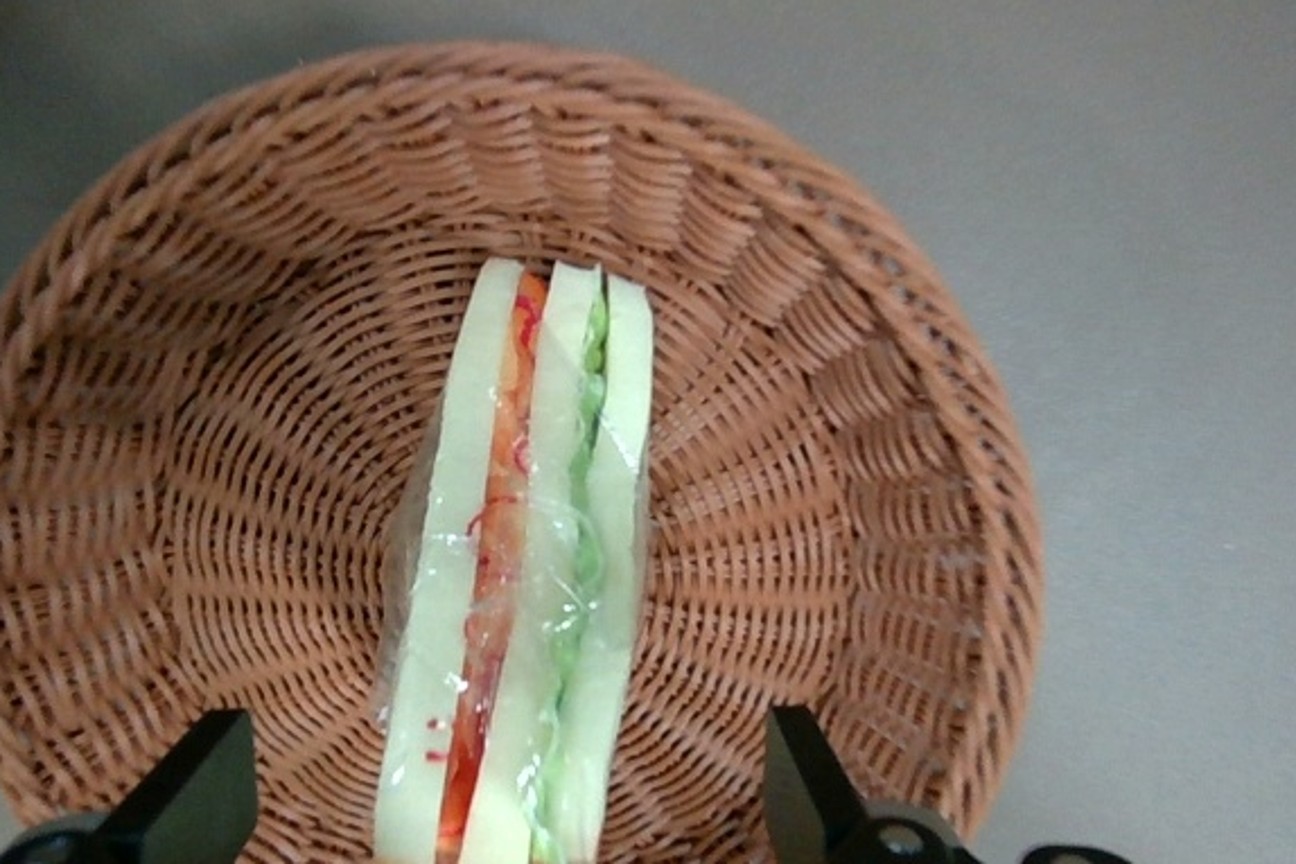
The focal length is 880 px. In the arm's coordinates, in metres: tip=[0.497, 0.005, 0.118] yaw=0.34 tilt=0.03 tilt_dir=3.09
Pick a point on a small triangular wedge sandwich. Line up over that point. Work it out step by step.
Small triangular wedge sandwich: pixel (515, 589)
Going straight down, the gripper lands at: (570, 658)
Gap right in the picture ≈ -0.012 m
Gap up in the picture ≈ 0.015 m
Picture right, in the arm's axes = (cos(yaw), sin(yaw)) = (cos(0.34), sin(0.34)) = (0.943, 0.333)
Picture up, in the arm's axes = (-sin(yaw), cos(yaw)) = (-0.333, 0.943)
Move = gap right * picture right + gap up * picture up = -0.012 * (0.943, 0.333) + 0.015 * (-0.333, 0.943) = (-0.016, 0.010) m
Target = tip + move = (0.497, 0.005) + (-0.016, 0.010) = (0.481, 0.015) m
Length of the move = sqrt((-0.016)^2 + 0.010^2) = 0.019 m
Lined up already (within 0.02 m)? 0.019 < 0.02, so yes
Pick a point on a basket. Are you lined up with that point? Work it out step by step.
Basket: pixel (843, 456)
Going straight down, the gripper lands at: (570, 658)
Gap right in the picture ≈ 0.077 m
Gap up in the picture ≈ 0.031 m
Picture right, in the arm's axes = (cos(yaw), sin(yaw)) = (cos(0.34), sin(0.34)) = (0.943, 0.333)
Picture up, in the arm's axes = (-sin(yaw), cos(yaw)) = (-0.333, 0.943)
Move = gap right * picture right + gap up * picture up = 0.077 * (0.943, 0.333) + 0.031 * (-0.333, 0.943) = (0.062, 0.055) m
Target = tip + move = (0.497, 0.005) + (0.062, 0.055) = (0.559, 0.060) m
Length of the move = sqrt(0.062^2 + 0.055^2) = 0.083 m
Lined up (within 0.02 m)? 0.083 >= 0.02, so no
